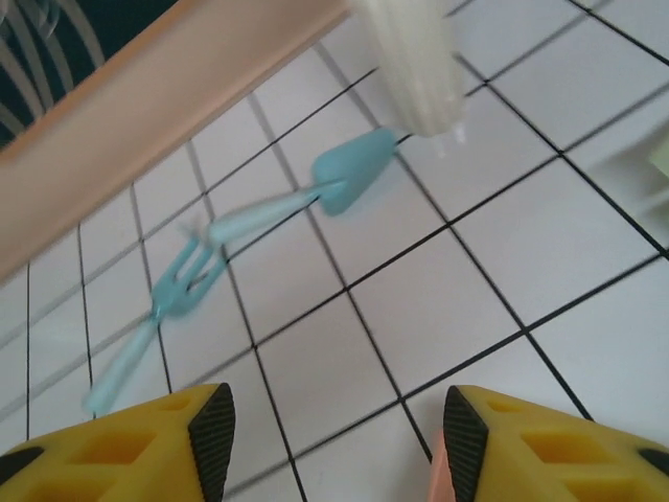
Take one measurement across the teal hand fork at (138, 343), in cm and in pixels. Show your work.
True size ≈ 19.7 cm
Edges: (87, 410), (211, 248)
Apparent size = sqrt((211 - 87)^2 + (410 - 248)^2) = 204 px
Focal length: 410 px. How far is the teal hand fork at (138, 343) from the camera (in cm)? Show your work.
Depth = focal length * true size / apparent size = 410 * 19.7 / 204 = 39.6 cm
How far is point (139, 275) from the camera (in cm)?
47.1
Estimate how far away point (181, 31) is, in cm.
46.0
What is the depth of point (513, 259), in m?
0.303
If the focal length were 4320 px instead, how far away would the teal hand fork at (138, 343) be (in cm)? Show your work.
Depth = focal length * true size / apparent size = 4320 * 19.7 / 204 = 417.2 cm
